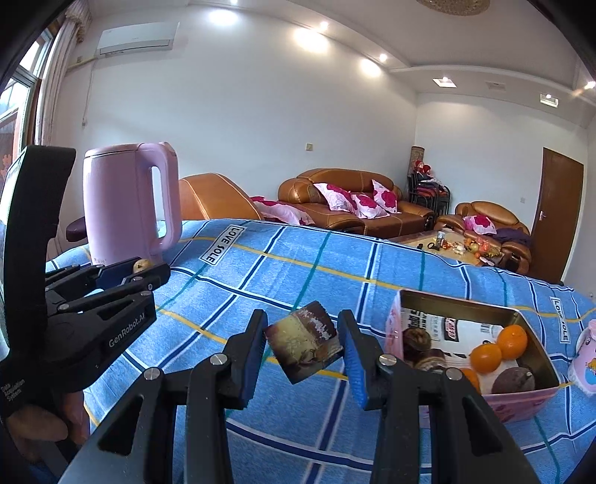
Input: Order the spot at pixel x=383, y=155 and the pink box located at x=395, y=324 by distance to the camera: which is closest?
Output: The pink box located at x=395, y=324.
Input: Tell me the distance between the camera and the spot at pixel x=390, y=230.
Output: 2.32 m.
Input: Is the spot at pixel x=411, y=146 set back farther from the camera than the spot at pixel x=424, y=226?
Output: Yes.
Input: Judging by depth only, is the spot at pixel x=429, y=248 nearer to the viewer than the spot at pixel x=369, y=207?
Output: Yes.
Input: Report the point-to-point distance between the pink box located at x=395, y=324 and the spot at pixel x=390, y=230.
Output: 2.31 m.
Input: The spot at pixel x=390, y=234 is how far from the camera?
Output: 2.34 m.
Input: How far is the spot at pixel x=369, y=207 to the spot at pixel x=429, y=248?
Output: 1.04 m.
